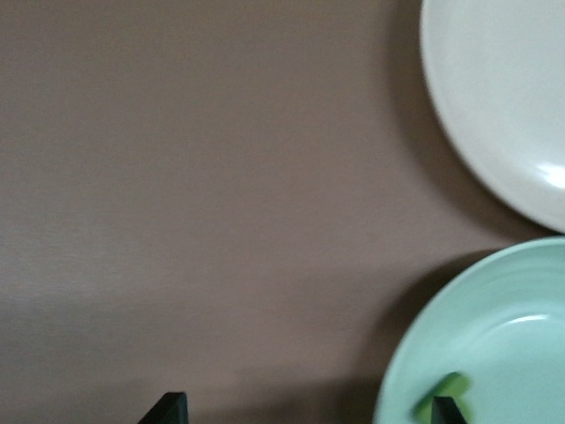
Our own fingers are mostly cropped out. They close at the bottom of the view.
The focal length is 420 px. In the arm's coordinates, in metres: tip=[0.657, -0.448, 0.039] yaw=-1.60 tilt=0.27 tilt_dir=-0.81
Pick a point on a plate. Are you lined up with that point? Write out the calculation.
Plate: at (552, 90)
Spot straight below the gripper: (299, 392)
Gap right in the image ≈ 0.153 m
Gap up in the image ≈ 0.167 m
Image right, in the arm's axes = (cos(yaw), sin(yaw)) = (cos(-1.60), sin(-1.60)) = (-0.029, -1.000)
Image up, in the arm's axes = (-sin(yaw), cos(yaw)) = (1.000, -0.029)
Move = gap right × image right + gap up × image up = 0.153 × (-0.029, -1.000) + 0.167 × (1.000, -0.029) = (0.163, -0.158) m
New position = tip + move = (0.657, -0.448) + (0.163, -0.158) = (0.820, -0.606) m
Distance to move = √(0.163² + (-0.158)²) = 0.227 m
Lined up (within 0.02 m)? 0.227 ≥ 0.02, so no
